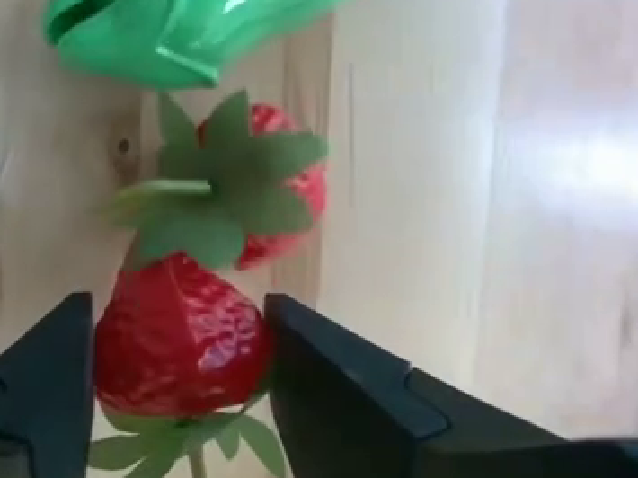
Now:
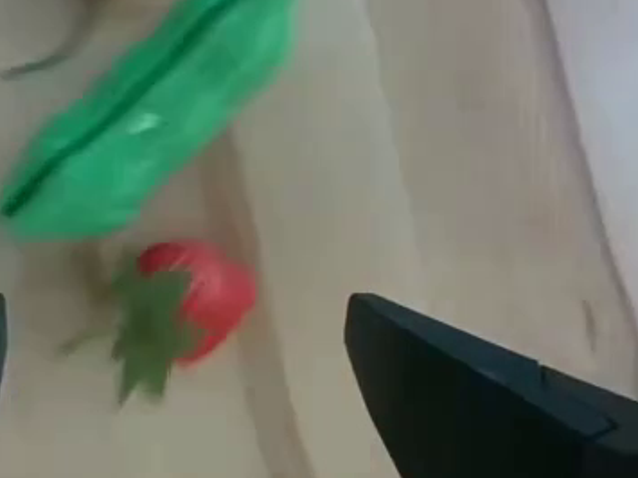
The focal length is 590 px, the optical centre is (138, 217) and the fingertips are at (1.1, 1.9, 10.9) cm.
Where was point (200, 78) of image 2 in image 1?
out of view
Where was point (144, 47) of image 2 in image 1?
out of view
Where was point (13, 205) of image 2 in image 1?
[73, 16]
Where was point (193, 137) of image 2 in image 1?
out of view
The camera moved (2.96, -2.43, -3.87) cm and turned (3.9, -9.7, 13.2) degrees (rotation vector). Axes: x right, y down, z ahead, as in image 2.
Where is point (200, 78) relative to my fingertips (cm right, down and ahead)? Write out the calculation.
Same point in image 1: out of view, so can't triangulate
Depth ≈ 14.2 cm
Right of the camera = (x − centre x) × depth ÷ focal length = (200 − 138) × 14.2 ÷ 590 = 1.5 cm
Down from the camera = (y − centre y) × depth ÷ focal length = (78 − 217) × 14.2 ÷ 590 = -3.3 cm
From the fingertips = (right, down, depth) − fingertips = (1.5, -3.3, 14.2) − (1.1, 1.9, 10.9) = (0.4, -5.2, 3.3) cm
Between the fingers? no
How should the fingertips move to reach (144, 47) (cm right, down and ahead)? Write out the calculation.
Same point in image 1: out of view, so can't triangulate
Depth ≈ 15.2 cm
Right of the camera = (x − centre x) × depth ÷ focal length = (144 − 138) × 15.2 ÷ 590 = 0.2 cm
Down from the camera = (y − centre y) × depth ÷ focal length = (47 − 217) × 15.2 ÷ 590 = -4.4 cm
From the fingertips = (right, down, depth) − fingertips = (0.2, -4.4, 15.2) − (1.1, 1.9, 10.9) = (-0.9, -6.3, 4.3) cm
Between the fingers? no
